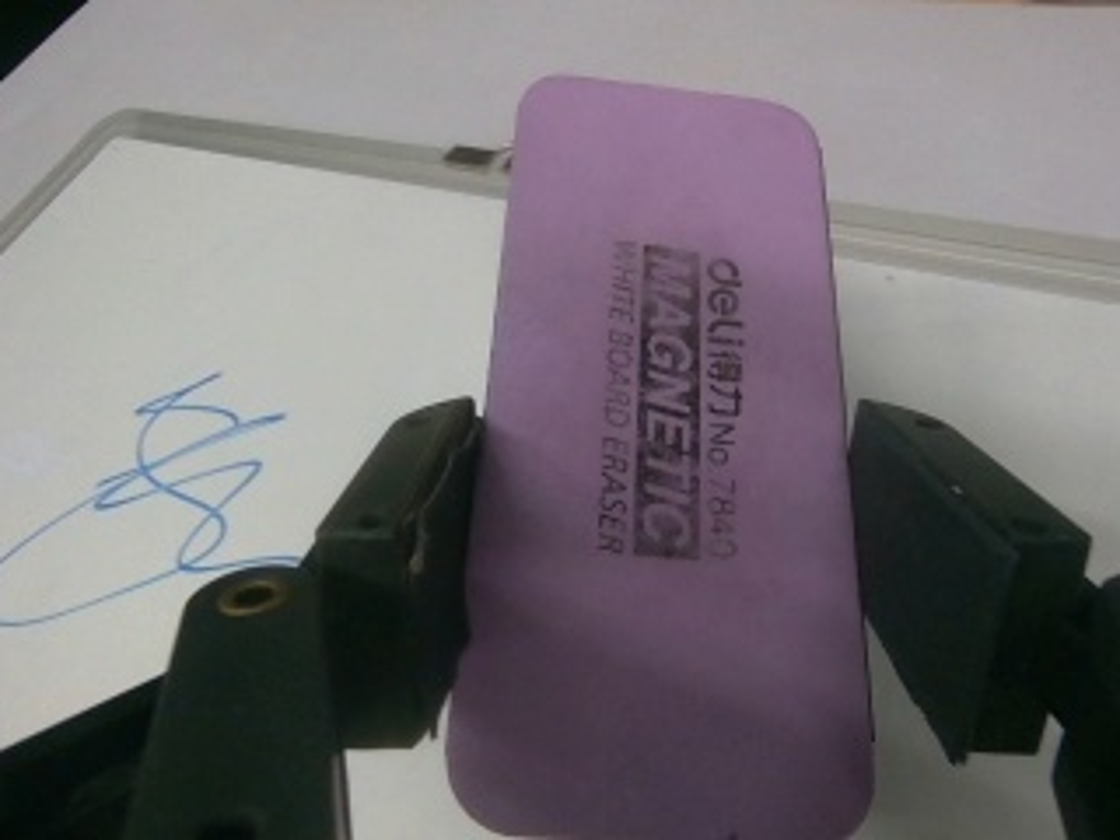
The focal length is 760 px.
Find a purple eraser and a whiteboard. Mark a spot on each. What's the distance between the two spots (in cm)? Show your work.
Purple eraser: pixel (663, 708), depth ≈ 8.3 cm
Whiteboard: pixel (218, 306), depth ≈ 26.7 cm
Gap across the image ≈ 15.5 cm
Depth gap = 26.7 − 8.3 = 18.4 cm
Distance = √(gap across the image² + depth gap²) = √(15.5² + 18.4²) = 24.1 cm
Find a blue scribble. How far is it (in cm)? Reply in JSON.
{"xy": [208, 488], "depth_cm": 22.4}
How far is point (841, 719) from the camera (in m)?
0.083
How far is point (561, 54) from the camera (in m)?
0.302
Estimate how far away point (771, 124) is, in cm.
11.7
